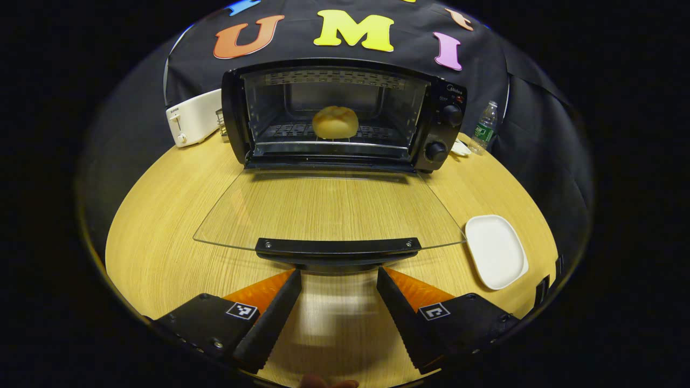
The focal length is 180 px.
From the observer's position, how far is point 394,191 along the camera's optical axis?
9.42 inches

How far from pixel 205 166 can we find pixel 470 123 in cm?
104.5

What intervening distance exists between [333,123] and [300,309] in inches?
9.98

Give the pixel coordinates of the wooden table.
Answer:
[161, 226]

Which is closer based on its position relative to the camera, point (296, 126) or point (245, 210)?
point (245, 210)

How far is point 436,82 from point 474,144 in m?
0.36

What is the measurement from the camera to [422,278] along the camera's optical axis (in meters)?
0.14

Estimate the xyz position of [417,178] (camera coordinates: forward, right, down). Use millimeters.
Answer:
(267, 120, -38)

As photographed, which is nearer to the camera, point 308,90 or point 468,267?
point 468,267

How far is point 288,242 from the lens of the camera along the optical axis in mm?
132

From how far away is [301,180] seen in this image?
0.798 feet

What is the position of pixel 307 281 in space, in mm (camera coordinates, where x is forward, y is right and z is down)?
(140, -35, 88)

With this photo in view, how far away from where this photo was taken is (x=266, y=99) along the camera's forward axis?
0.749 ft

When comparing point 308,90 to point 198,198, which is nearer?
point 198,198

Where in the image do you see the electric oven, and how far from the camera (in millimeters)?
(452, 133), 204 millimeters

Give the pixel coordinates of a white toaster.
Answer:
(195, 117)

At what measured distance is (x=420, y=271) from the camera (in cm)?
15.1

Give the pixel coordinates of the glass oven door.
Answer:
(329, 207)

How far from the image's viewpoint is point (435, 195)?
239mm

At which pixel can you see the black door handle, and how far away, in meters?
[337,247], 0.133 meters

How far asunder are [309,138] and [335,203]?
0.12 meters

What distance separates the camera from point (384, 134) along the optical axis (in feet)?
0.90
